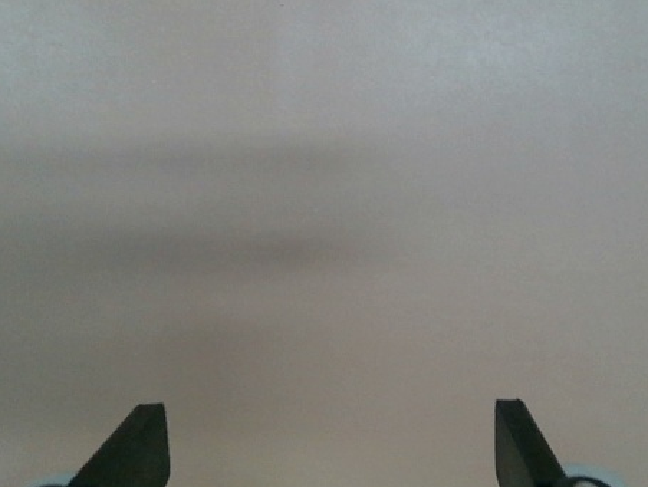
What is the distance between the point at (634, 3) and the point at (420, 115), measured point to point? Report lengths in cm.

24

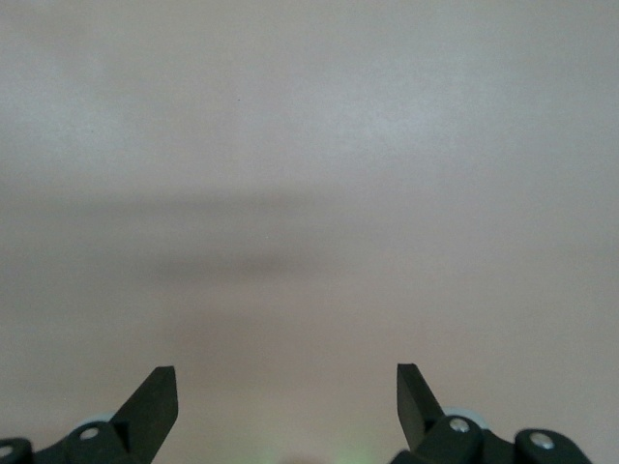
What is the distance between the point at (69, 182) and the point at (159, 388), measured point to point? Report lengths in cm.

60

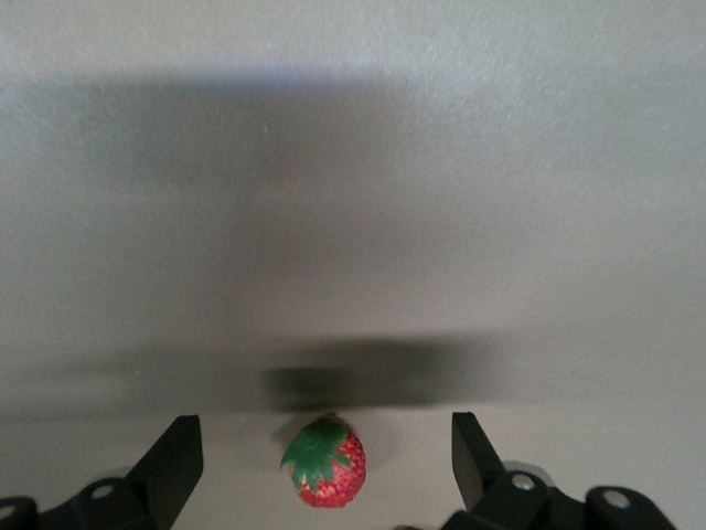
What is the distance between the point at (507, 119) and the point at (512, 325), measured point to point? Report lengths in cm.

8

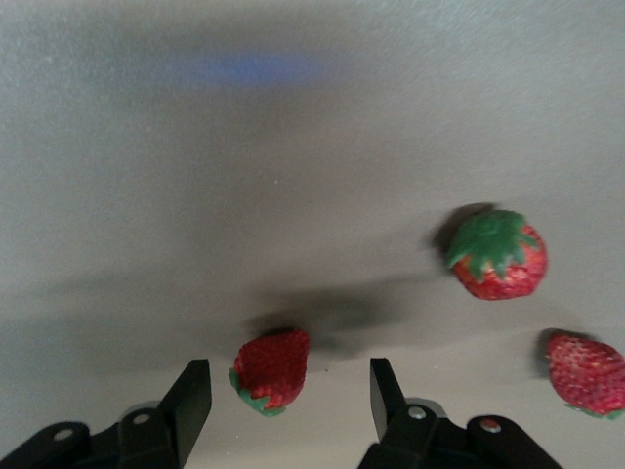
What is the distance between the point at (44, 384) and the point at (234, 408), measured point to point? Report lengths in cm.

10

